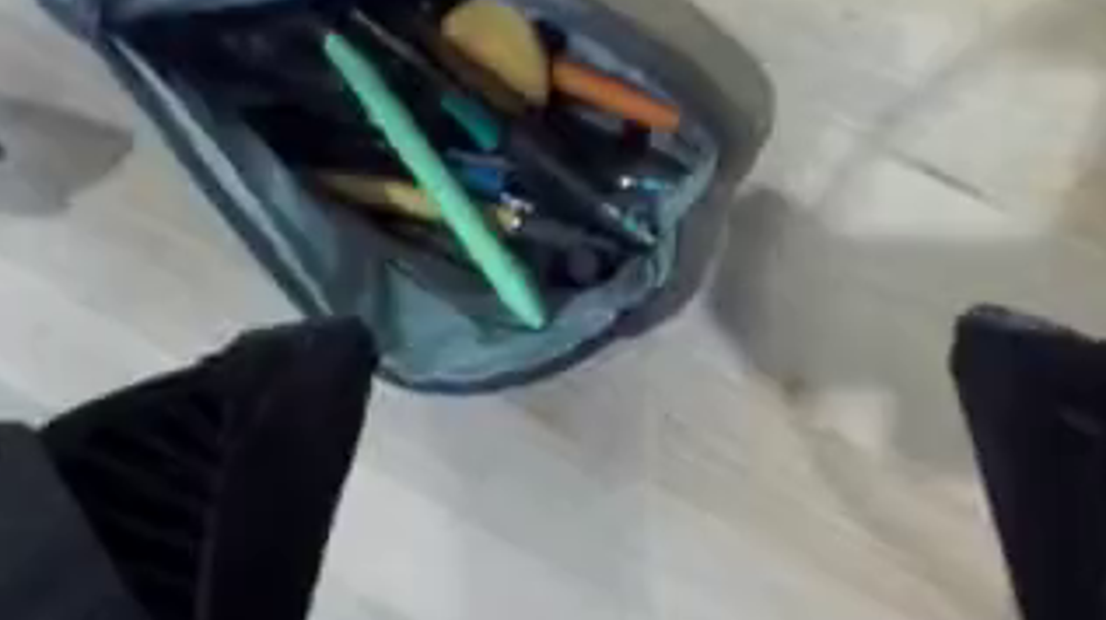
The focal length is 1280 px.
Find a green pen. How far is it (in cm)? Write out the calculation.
Pixel: (502, 267)
Edge pixels: (327, 31), (543, 325)
Size in pixels = sqrt((543 - 327)**2 + (325 - 31)**2) = 365 px
True size ~ 11.4 cm
Depth = focal length * true size / size in pixels = 1280 * 11.4 / 365 = 40.0 cm
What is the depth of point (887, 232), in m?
0.407
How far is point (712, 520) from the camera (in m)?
0.433
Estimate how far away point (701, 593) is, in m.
0.436
